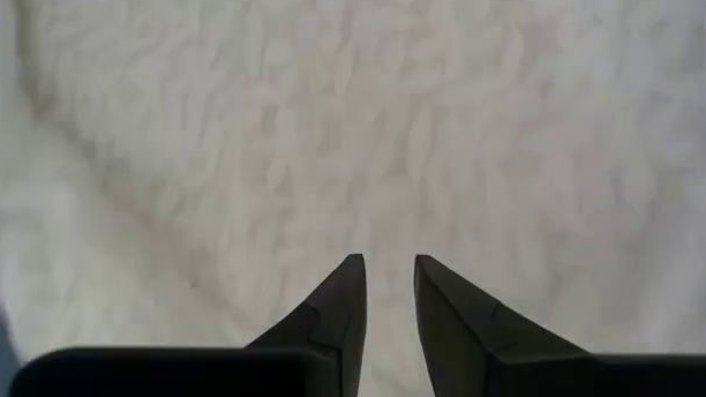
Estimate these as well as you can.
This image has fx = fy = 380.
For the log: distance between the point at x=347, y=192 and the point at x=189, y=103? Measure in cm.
10.2 centimetres
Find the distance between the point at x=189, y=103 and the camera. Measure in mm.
206 millimetres
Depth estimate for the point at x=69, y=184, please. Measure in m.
0.230 metres
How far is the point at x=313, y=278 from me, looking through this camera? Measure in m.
0.192 metres
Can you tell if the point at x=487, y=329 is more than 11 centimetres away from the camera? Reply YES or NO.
NO
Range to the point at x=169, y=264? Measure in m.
0.213 metres
